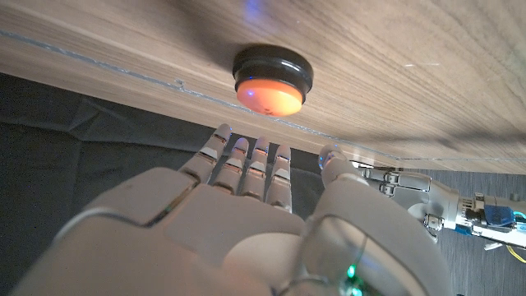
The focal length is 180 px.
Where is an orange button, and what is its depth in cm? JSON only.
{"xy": [269, 97], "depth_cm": 17.4}
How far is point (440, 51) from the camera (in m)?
0.136
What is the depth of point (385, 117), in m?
0.266
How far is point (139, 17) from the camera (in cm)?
15.6
